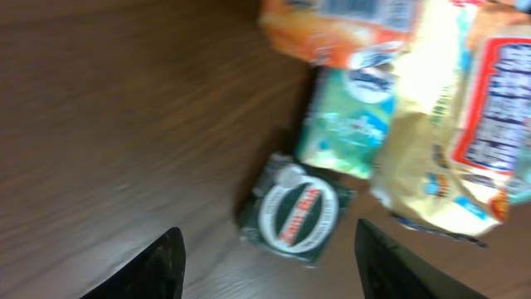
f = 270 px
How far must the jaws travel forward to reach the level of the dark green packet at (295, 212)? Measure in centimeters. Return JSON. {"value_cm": 7.6}
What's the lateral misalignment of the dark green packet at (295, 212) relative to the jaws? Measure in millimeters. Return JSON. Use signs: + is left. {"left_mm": -22}
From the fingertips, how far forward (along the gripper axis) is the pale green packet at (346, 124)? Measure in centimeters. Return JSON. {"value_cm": 9.4}
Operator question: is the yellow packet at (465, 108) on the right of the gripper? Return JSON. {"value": true}
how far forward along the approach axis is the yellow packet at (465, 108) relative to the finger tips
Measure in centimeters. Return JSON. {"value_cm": 9.1}
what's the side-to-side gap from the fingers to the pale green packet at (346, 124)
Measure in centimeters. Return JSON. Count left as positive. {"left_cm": -5.4}
